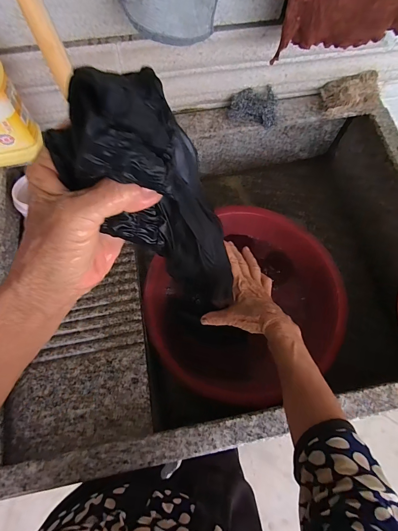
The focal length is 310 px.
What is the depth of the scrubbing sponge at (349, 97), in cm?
60.2
